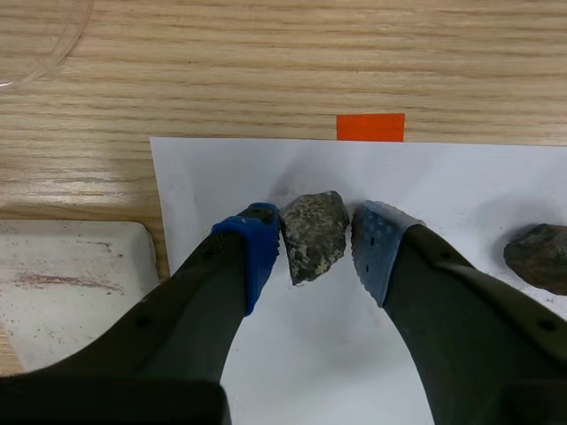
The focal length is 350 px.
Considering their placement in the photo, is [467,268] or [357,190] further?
[357,190]

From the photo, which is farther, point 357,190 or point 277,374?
point 277,374

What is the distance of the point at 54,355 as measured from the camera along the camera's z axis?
0.460ft

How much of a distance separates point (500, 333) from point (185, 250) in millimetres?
101

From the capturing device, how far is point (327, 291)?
135 millimetres

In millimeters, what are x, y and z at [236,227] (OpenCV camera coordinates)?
(-16, 3, 110)

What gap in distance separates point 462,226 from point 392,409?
99mm

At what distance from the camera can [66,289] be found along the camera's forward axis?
12.4cm

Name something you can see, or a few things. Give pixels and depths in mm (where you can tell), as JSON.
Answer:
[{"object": "rough grey-brown mineral", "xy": [309, 228], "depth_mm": 122}, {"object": "flat white slab", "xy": [70, 275], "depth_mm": 121}, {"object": "clear round dish", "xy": [36, 36]}]

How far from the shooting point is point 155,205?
0.122 metres

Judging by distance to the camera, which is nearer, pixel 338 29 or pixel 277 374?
pixel 338 29

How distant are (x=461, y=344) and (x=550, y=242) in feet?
0.155

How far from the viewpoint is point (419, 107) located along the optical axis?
10.3 cm

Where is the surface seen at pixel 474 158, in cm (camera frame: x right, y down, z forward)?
(5.9, -1.9, 10.8)

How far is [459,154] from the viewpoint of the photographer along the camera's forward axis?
0.355 ft

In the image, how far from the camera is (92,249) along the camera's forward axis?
0.116 m

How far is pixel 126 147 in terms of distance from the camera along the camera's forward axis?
4.46 inches

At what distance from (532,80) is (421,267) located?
0.203 feet
